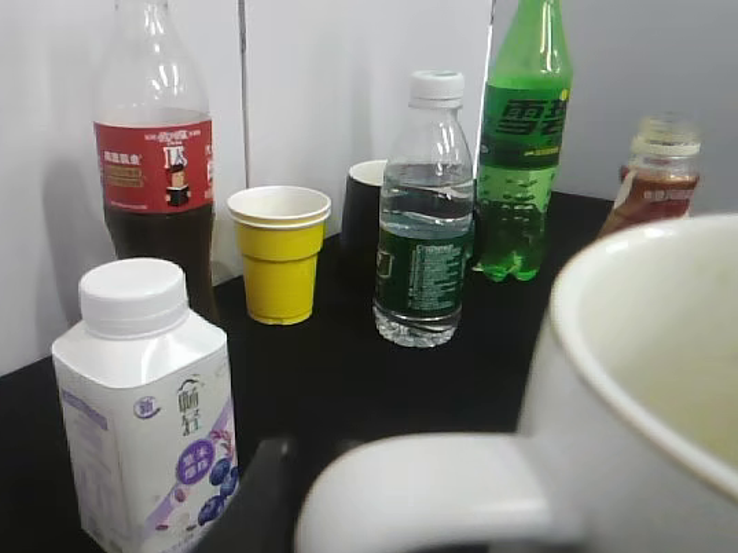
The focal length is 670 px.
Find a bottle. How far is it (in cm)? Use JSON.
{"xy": [425, 237], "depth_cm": 41.9}
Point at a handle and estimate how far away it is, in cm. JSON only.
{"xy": [403, 495], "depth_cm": 7.5}
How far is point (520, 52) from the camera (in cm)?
49.7
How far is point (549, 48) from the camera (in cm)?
49.4
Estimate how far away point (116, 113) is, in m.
0.346
